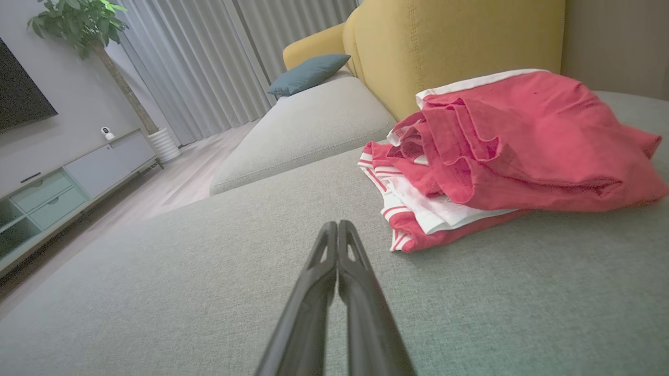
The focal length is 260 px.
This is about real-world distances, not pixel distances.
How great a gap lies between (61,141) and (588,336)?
11.024 feet

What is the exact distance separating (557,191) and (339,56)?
1.815m

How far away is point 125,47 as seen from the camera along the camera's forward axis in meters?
3.236

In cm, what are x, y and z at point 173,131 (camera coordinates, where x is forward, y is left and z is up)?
(388.4, 245.6, 117.8)

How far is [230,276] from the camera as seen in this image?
10.12 inches

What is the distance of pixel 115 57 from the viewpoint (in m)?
3.038

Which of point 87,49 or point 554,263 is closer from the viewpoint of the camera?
point 554,263

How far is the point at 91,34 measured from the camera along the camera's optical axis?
2.498 meters

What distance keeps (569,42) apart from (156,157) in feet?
11.602

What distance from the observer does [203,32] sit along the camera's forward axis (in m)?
3.253

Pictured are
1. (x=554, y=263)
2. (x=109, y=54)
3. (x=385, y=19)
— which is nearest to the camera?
(x=554, y=263)

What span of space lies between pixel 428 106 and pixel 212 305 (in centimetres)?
28.1

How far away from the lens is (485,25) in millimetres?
453

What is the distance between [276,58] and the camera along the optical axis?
3.451 m

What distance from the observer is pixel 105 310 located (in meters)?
0.287

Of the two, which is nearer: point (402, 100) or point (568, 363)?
point (568, 363)

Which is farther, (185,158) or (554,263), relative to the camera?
(185,158)

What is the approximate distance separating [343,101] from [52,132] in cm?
280.4

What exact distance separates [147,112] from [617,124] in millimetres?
4269

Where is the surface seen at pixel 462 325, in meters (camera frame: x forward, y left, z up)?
(0.158, -0.080, -0.073)

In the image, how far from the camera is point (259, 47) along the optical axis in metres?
3.382

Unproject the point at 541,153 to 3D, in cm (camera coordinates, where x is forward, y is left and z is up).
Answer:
(18.9, -15.5, 4.2)

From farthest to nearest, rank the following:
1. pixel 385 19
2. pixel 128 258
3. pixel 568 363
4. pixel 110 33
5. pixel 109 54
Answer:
pixel 109 54 → pixel 110 33 → pixel 385 19 → pixel 128 258 → pixel 568 363
